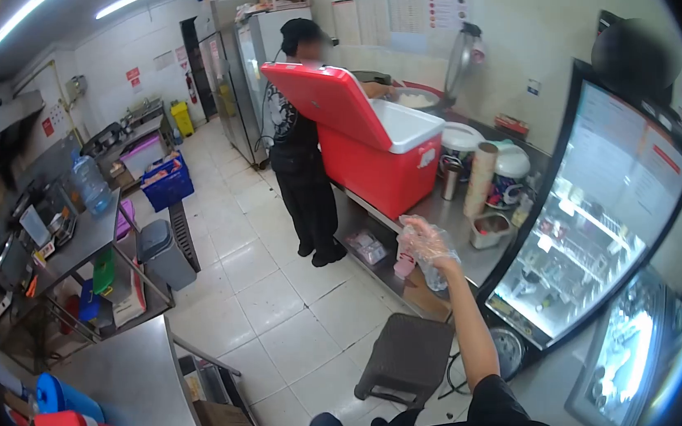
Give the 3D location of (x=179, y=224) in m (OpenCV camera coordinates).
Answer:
(-1.735, 0.152, 2.335)

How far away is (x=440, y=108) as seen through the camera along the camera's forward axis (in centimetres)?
116.0

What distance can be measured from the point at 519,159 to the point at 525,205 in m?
0.200

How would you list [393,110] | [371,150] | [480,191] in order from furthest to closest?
[393,110] → [480,191] → [371,150]

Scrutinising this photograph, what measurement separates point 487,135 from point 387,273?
102.8 cm

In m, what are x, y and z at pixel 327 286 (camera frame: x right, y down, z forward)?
(-0.093, 0.513, 1.709)

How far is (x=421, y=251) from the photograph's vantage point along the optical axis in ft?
1.464

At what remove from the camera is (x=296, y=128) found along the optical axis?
105.3 cm

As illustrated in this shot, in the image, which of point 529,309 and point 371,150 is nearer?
point 371,150

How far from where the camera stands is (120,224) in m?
1.770

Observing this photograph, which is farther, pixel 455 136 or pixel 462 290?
pixel 455 136

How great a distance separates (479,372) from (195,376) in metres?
1.253

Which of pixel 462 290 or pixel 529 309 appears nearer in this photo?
pixel 462 290

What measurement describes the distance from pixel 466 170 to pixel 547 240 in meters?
0.521

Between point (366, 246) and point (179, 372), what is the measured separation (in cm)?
132.0

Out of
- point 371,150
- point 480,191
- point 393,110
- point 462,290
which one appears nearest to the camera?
point 462,290

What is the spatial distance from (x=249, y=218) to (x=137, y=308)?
137.9 cm

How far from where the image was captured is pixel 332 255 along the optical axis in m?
1.763

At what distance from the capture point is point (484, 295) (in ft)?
3.576

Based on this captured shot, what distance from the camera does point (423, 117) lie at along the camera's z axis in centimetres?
96.2

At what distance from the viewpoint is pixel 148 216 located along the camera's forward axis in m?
2.328

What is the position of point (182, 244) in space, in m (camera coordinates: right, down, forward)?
(-1.491, 0.323, 2.051)

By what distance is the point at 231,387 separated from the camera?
102.0 centimetres
